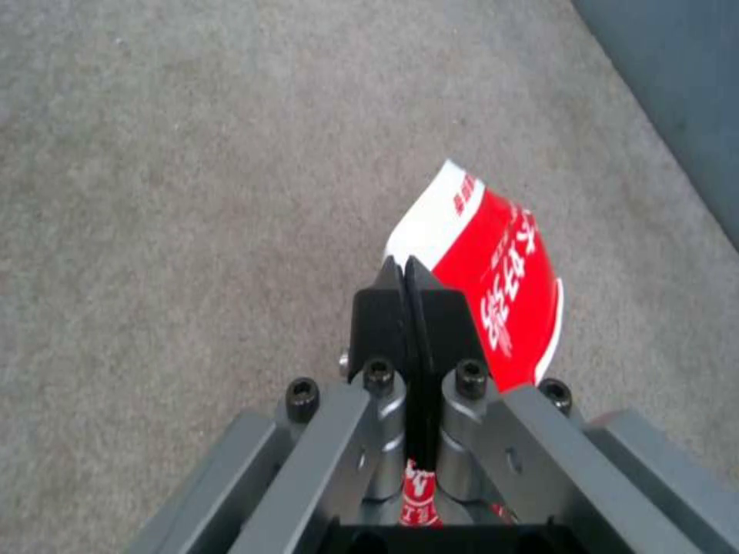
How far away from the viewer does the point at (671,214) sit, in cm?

30.7 cm

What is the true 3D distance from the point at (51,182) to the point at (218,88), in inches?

4.2 in

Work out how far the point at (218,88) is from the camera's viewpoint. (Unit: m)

0.262 m

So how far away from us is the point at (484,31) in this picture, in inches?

14.9 in

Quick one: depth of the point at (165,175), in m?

0.221 m

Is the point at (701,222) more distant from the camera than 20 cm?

yes

